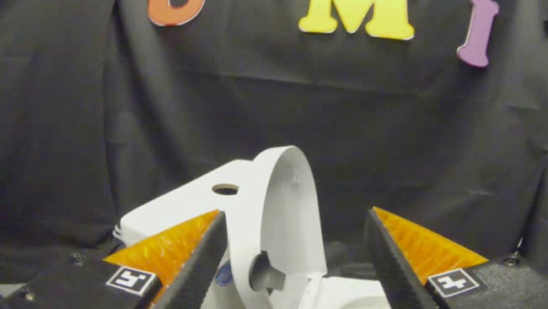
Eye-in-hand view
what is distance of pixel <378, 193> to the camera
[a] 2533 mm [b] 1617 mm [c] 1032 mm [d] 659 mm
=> [c] 1032 mm
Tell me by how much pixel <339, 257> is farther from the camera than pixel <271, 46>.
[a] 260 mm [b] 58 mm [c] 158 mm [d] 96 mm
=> [a] 260 mm
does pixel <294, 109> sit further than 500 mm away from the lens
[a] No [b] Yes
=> [b] Yes
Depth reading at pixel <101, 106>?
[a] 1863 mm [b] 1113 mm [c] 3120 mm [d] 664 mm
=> [b] 1113 mm
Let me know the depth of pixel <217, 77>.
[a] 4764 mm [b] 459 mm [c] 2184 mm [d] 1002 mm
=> [d] 1002 mm
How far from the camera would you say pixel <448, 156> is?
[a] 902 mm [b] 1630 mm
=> [a] 902 mm
